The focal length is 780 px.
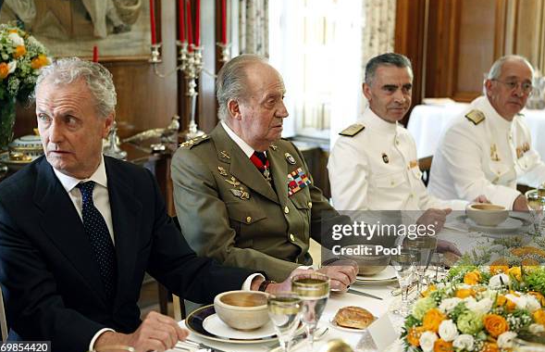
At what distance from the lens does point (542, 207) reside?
8.72 feet

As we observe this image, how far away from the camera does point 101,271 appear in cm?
205

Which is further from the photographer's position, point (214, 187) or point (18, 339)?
point (214, 187)

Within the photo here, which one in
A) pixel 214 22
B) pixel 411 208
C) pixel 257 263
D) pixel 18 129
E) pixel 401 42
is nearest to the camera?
pixel 257 263

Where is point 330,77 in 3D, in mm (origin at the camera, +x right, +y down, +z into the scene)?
(462, -781, 6182)

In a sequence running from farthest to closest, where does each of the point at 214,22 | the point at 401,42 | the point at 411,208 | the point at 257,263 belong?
the point at 401,42 → the point at 214,22 → the point at 411,208 → the point at 257,263

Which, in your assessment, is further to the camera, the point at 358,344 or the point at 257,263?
the point at 257,263

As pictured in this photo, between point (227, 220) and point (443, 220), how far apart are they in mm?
841

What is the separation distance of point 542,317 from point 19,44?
253 centimetres

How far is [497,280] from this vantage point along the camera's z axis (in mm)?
1746

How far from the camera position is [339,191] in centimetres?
314

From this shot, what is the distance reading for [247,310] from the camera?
1.73m

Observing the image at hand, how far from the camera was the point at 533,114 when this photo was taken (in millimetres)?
5139

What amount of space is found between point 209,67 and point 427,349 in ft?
13.0

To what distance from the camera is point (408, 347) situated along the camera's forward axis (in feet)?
5.24

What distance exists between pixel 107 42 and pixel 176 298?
7.93ft

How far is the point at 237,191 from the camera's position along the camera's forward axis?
249 cm

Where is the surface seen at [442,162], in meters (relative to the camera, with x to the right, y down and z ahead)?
(0.85, -0.07, 3.90)

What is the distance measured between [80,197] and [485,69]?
15.6 ft

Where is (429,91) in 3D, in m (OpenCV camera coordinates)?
(1.33, -0.72, 6.60)

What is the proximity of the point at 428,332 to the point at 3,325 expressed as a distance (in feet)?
3.76

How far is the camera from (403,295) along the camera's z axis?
1.91m

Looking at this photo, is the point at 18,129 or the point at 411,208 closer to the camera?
the point at 411,208
